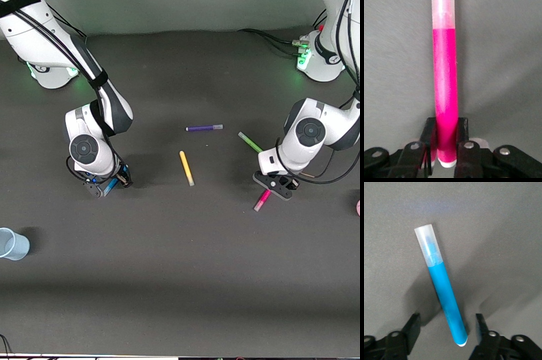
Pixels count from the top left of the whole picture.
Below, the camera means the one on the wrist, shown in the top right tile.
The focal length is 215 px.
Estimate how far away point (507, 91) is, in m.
0.166
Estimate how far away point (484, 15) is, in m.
0.159
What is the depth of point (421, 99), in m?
0.166
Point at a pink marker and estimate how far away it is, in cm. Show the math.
Location: (445, 79)
Endpoints: (434, 70), (457, 69)
Size in pixels = √((457 - 434)² + (70 - 69)²) = 23 px
Actual size ≈ 1.5 cm
Distance = focal length × actual size / size in pixels = 215 × 1.5 / 23 = 14.0 cm
